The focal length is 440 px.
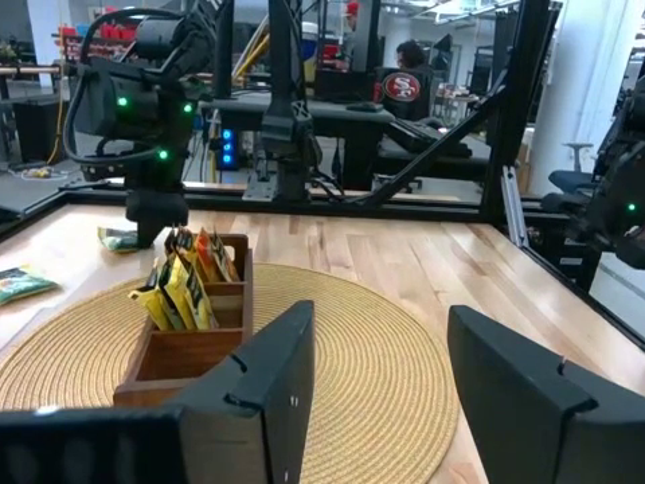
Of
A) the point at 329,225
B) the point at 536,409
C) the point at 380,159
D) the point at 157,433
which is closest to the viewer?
the point at 157,433

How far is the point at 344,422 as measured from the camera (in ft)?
0.947

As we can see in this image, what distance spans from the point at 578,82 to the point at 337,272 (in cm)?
323.9

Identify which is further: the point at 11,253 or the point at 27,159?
the point at 27,159

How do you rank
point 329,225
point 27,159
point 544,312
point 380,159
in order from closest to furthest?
point 544,312 → point 329,225 → point 380,159 → point 27,159

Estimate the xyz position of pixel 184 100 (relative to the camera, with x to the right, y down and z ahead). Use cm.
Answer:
(-14.0, -14.5, 45.2)

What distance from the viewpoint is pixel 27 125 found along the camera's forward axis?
10.688 ft

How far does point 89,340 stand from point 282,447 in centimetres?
33.2

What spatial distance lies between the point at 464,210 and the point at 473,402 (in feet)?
2.167

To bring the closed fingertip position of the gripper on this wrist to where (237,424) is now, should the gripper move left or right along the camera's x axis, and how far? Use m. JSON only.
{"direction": "left", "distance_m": 0.026}

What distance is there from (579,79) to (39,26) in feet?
13.842

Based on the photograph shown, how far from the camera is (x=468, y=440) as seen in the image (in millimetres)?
282

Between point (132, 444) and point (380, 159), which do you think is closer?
point (132, 444)

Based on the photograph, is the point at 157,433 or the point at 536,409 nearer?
the point at 157,433

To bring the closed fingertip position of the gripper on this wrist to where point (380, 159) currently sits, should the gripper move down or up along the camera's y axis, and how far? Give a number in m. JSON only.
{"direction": "up", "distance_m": 0.215}

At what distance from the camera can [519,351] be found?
0.077 m

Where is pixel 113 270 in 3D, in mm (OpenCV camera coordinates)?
(-214, 30, 459)

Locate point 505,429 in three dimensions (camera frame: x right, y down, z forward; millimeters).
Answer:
(33, 34, 75)

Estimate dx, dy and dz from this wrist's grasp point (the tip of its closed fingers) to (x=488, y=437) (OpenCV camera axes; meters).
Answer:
(0.016, 0.018, -0.027)

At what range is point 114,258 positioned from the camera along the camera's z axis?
48.4cm

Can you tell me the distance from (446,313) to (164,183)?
32.7cm

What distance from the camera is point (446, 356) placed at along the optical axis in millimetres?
363

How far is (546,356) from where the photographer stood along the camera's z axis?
2.91 inches

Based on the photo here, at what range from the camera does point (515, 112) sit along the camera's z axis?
66.8 centimetres

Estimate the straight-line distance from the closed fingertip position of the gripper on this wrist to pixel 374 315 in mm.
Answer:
308

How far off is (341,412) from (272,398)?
252 mm

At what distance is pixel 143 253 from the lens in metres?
0.501
